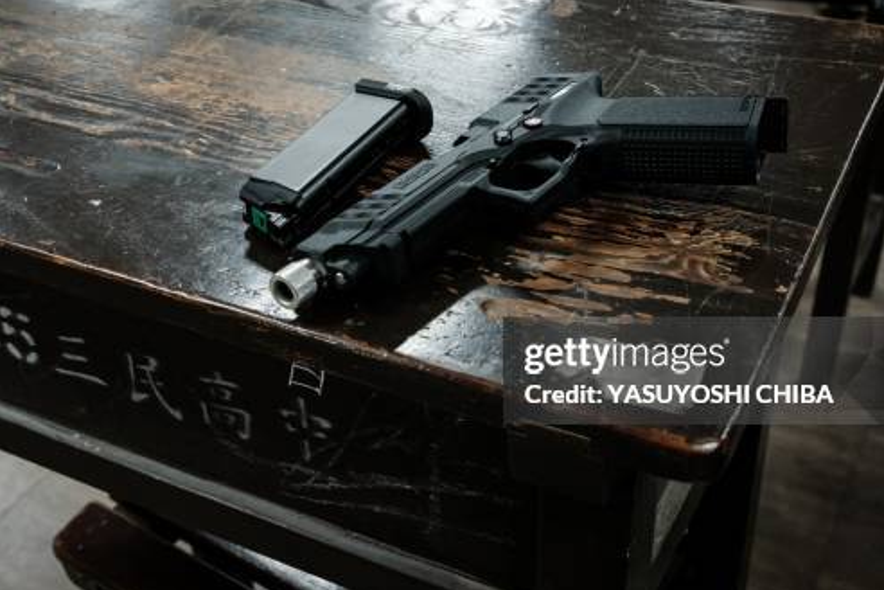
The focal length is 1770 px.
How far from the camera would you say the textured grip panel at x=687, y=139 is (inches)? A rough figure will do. 27in
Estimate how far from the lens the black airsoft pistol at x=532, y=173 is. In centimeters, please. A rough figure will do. 71cm
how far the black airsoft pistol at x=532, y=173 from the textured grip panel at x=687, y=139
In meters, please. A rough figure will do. 0.07m
